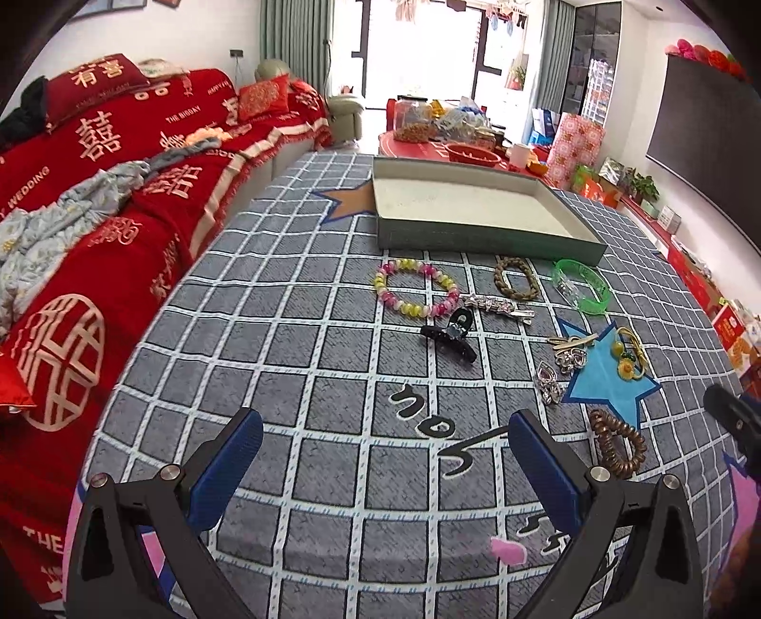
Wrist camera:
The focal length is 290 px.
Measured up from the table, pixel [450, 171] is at 23 mm.
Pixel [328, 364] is 0 mm above the table.
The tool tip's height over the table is 42 mm.
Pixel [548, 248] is 17 mm above the table.
